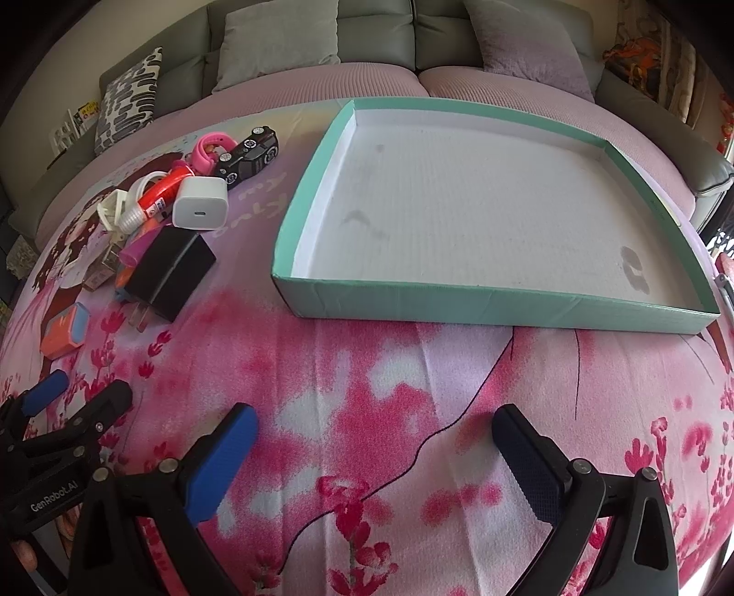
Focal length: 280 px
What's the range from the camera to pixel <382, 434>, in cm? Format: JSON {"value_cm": 10.1}
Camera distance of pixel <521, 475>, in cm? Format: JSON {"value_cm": 7.5}
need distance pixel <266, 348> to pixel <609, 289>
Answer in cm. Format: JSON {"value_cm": 19.5}
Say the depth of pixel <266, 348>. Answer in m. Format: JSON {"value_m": 0.123}
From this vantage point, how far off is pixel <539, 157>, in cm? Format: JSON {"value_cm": 19.6}
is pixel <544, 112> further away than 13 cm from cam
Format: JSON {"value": true}
